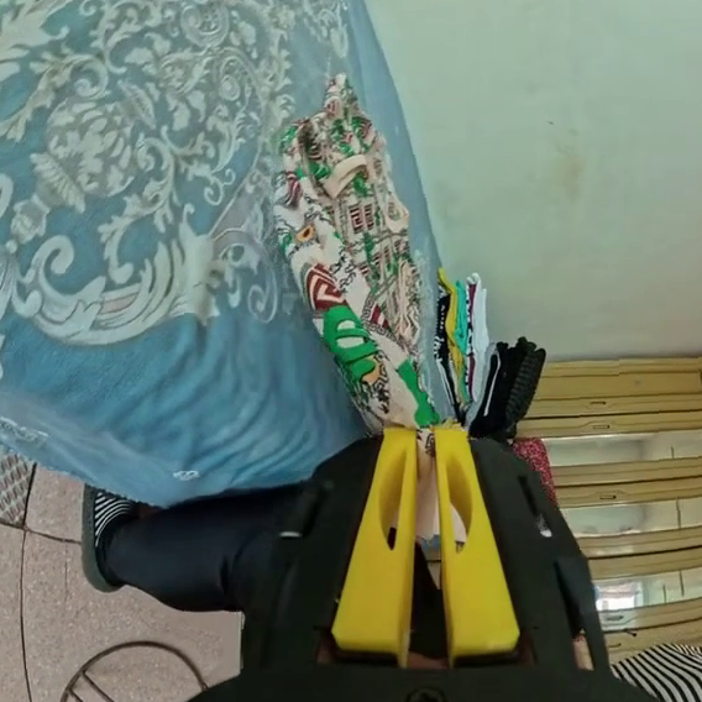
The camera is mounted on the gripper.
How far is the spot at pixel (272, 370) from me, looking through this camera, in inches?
Depth: 13.6 inches.

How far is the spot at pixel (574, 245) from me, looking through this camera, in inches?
Depth: 54.5 inches.

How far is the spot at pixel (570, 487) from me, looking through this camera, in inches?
Depth: 63.5 inches.

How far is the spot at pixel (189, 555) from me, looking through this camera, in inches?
Depth: 14.0 inches.

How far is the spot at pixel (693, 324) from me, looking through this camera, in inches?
Depth: 57.3 inches.

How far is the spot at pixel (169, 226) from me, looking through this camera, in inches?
Depth: 10.0 inches.

